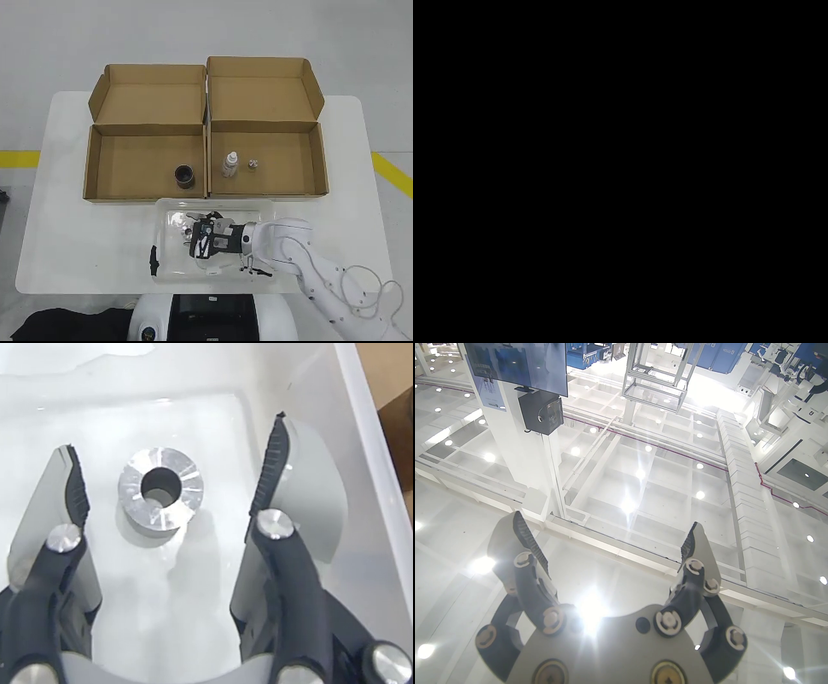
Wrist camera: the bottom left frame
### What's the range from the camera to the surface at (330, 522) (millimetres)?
101 millimetres.

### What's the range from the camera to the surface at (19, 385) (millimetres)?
189 millimetres.

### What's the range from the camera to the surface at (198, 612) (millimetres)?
205 millimetres.

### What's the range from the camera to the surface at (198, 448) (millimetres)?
218 millimetres.

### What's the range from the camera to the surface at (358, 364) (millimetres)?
130 millimetres.

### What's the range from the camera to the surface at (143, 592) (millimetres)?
202 millimetres.

